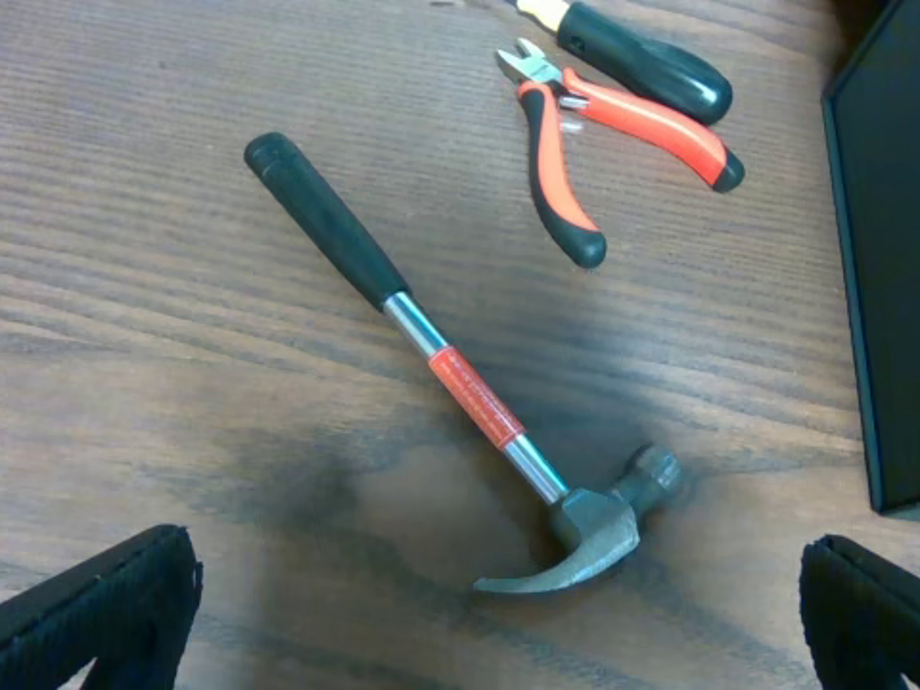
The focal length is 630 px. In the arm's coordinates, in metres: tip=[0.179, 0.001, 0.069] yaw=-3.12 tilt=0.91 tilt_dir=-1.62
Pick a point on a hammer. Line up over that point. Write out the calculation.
Hammer: at (595, 518)
Going straight down, the gripper lands at: (471, 601)
Gap right in the picture ≈ 0.031 m
Gap up in the picture ≈ 0.020 m
Picture right, in the arm's axes = (cos(yaw), sin(yaw)) = (cos(-3.12), sin(-3.12)) = (-1.000, -0.022)
Picture up, in the arm's axes = (-sin(yaw), cos(yaw)) = (0.022, -1.000)
Move = gap right × picture right + gap up × picture up = 0.031 × (-1.000, -0.022) + 0.020 × (0.022, -1.000) = (-0.031, -0.021) m
New position = tip + move = (0.179, 0.001) + (-0.031, -0.021) = (0.148, -0.020) m
Length of the move = √((-0.031)² + (-0.021)²) = 0.037 m
Lined up before the move (within 0.02 m)? 0.037 ≥ 0.02, so no
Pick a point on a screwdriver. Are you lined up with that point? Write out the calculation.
Screwdriver: at (666, 75)
Going straight down, the gripper lands at: (471, 601)
Gap right in the picture ≈ 0.069 m
Gap up in the picture ≈ 0.191 m
Picture right, in the arm's axes = (cos(yaw), sin(yaw)) = (cos(-3.12), sin(-3.12)) = (-1.000, -0.022)
Picture up, in the arm's axes = (-sin(yaw), cos(yaw)) = (0.022, -1.000)
Move = gap right × picture right + gap up × picture up = 0.069 × (-1.000, -0.022) + 0.191 × (0.022, -1.000) = (-0.065, -0.193) m
New position = tip + move = (0.179, 0.001) + (-0.065, -0.193) = (0.114, -0.192) m
Length of the move = √((-0.065)² + (-0.193)²) = 0.204 m
Lined up (within 0.02 m)? 0.204 ≥ 0.02, so no
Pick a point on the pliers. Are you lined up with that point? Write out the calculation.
Pliers: at (551, 85)
Going straight down, the gripper lands at: (471, 601)
Gap right in the picture ≈ 0.025 m
Gap up in the picture ≈ 0.187 m
Picture right, in the arm's axes = (cos(yaw), sin(yaw)) = (cos(-3.12), sin(-3.12)) = (-1.000, -0.022)
Picture up, in the arm's axes = (-sin(yaw), cos(yaw)) = (0.022, -1.000)
Move = gap right × picture right + gap up × picture up = 0.025 × (-1.000, -0.022) + 0.187 × (0.022, -1.000) = (-0.021, -0.188) m
New position = tip + move = (0.179, 0.001) + (-0.021, -0.188) = (0.158, -0.187) m
Length of the move = √((-0.021)² + (-0.188)²) = 0.189 m
Lined up (within 0.02 m)? 0.189 ≥ 0.02, so no
